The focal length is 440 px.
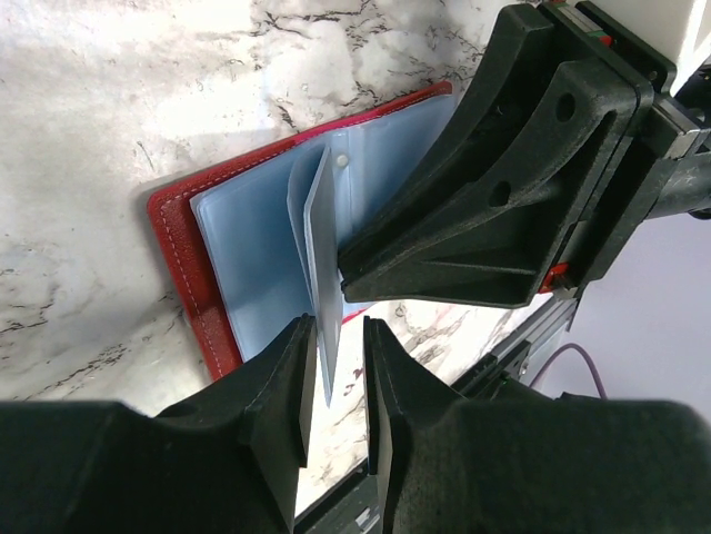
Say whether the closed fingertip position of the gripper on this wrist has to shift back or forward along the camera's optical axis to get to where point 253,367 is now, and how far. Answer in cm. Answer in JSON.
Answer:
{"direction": "back", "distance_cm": 5.2}

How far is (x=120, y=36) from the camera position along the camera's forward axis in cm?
10.8

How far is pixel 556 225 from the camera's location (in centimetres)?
15.3

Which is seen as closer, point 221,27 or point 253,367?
point 253,367

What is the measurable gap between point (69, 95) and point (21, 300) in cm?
5.4

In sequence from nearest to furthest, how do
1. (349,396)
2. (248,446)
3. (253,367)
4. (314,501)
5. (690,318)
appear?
(248,446) < (253,367) < (349,396) < (314,501) < (690,318)

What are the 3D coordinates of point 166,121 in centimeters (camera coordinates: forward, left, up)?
(12.4, 5.5, 4.3)

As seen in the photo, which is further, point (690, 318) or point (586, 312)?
point (586, 312)

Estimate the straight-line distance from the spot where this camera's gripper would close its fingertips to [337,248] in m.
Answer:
0.050

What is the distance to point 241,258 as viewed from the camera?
0.150 m

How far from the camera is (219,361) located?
164 millimetres

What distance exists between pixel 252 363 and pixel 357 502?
0.295 m

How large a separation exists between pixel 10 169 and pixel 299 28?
9.5cm

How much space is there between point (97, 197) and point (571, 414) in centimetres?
12.6

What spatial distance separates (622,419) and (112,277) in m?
0.135

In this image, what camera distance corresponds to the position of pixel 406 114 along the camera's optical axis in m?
0.187

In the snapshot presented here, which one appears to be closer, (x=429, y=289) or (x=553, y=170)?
(x=553, y=170)

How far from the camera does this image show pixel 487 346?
1.471 ft

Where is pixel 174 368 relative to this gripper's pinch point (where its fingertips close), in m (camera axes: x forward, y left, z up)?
(0.010, 0.061, -0.017)

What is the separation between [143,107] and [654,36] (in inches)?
5.78

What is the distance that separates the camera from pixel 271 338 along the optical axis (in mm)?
176

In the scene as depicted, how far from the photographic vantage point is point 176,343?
156mm

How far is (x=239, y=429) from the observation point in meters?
0.064

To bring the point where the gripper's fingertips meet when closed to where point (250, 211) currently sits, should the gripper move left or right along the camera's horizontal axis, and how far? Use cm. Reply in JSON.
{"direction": "left", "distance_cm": 3.0}

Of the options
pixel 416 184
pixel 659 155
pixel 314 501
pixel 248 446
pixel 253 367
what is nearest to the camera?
pixel 248 446

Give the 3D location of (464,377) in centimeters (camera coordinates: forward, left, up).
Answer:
(43.6, -10.6, -10.5)

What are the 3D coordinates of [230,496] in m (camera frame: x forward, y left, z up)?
(0.062, 0.018, -0.032)
